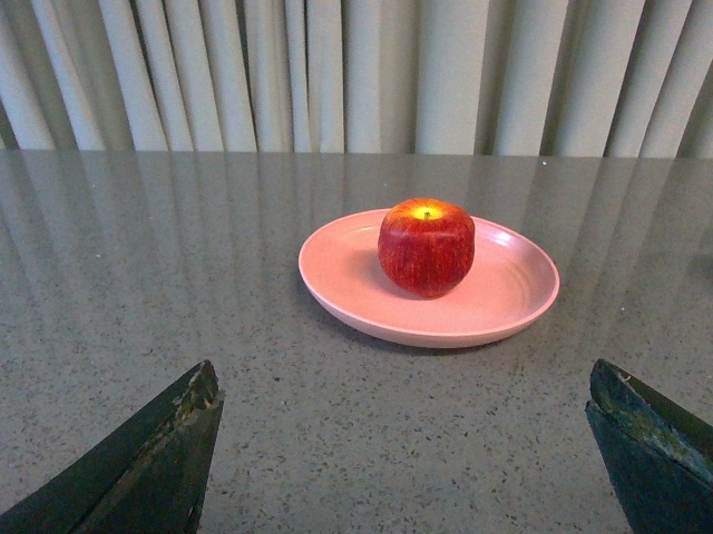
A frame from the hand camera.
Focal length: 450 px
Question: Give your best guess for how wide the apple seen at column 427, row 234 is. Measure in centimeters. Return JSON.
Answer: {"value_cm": 6.8}

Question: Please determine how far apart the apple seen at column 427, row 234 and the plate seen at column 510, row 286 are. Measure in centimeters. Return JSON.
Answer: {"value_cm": 9.3}

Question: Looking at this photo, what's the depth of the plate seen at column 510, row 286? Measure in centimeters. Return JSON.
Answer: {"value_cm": 34.8}

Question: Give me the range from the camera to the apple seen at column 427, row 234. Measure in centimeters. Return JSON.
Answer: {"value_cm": 30.2}

